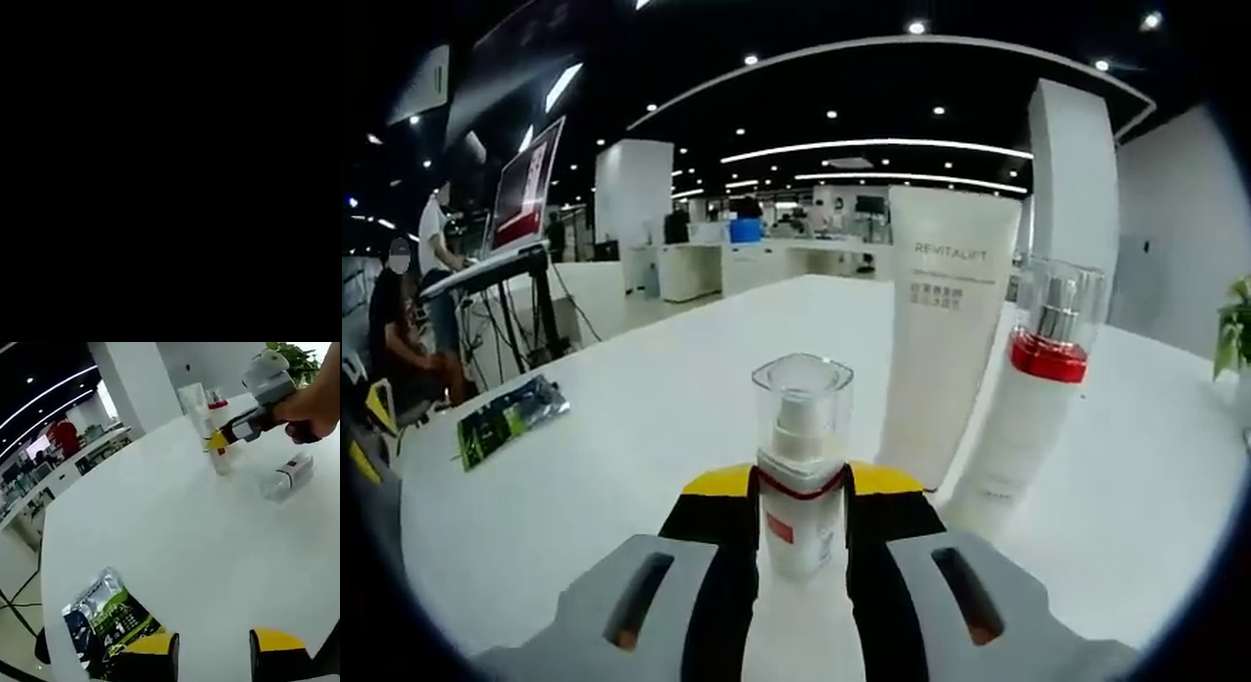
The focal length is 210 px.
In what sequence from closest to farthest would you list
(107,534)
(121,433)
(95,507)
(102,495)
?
(107,534)
(95,507)
(102,495)
(121,433)

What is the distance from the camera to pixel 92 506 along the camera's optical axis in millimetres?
559

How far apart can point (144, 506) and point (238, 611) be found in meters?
0.290

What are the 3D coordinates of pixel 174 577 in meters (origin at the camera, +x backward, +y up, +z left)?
(-0.239, -0.078, -0.005)

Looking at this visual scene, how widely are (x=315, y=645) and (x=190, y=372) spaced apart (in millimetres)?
3555

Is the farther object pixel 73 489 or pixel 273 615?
pixel 73 489

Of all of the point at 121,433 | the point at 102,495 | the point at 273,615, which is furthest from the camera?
the point at 121,433

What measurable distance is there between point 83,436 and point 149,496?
408.3 cm

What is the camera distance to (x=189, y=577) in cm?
23.0

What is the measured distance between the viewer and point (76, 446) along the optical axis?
3763 millimetres

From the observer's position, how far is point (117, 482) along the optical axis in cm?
62.4

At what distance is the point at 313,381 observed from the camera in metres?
0.188

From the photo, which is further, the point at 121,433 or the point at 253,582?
the point at 121,433

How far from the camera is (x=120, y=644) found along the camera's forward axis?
0.624 feet

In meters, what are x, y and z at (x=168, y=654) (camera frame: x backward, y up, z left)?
(-0.081, -0.066, 0.003)

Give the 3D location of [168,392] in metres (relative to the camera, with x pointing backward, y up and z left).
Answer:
(-2.693, 1.758, 0.110)

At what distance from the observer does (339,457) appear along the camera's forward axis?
286mm

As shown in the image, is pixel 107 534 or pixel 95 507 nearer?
pixel 107 534

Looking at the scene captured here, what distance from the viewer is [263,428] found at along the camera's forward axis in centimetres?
27.7

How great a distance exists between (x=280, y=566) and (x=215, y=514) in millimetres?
134

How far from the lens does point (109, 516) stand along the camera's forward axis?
0.457 meters

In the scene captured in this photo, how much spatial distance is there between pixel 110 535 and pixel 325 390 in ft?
1.381

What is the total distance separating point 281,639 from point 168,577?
177 millimetres
